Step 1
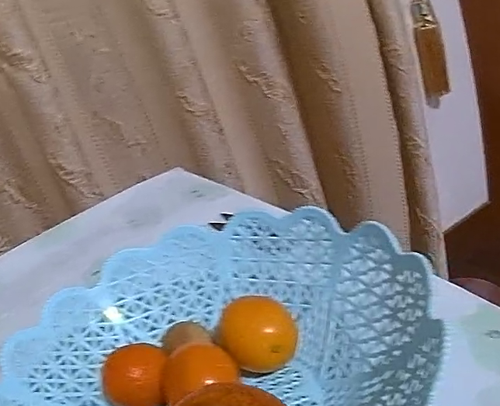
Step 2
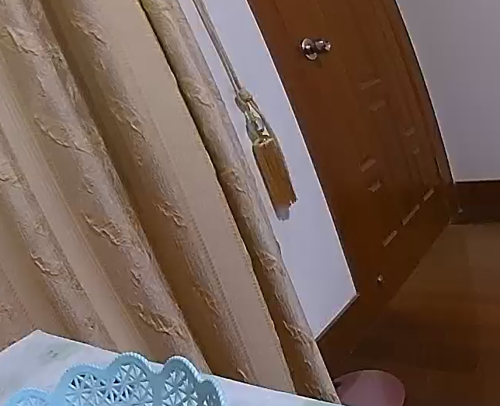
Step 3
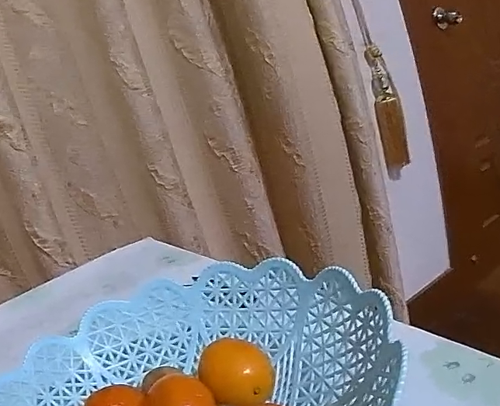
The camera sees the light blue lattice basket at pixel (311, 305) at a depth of 249 mm.
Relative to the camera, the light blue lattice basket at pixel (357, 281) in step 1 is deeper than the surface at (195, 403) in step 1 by 123 mm.
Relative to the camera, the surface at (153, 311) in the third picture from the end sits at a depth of 270 mm.
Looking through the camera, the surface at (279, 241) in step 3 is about 941 mm away.
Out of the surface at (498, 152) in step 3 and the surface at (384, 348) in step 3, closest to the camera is the surface at (384, 348) in step 3.
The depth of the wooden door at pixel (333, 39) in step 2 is 1632 mm.
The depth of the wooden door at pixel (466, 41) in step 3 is 1482 mm.
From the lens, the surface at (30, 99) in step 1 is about 621 mm away.
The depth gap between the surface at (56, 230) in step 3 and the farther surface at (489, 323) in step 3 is 751 mm.
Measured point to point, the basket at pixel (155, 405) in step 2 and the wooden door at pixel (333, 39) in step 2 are 1601 mm apart.
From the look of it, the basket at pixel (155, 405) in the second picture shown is 235 mm from the camera.
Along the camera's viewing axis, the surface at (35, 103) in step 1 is 623 mm out.
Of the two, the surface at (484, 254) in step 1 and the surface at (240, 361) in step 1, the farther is the surface at (484, 254) in step 1.
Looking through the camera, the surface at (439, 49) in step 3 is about 1386 mm away.
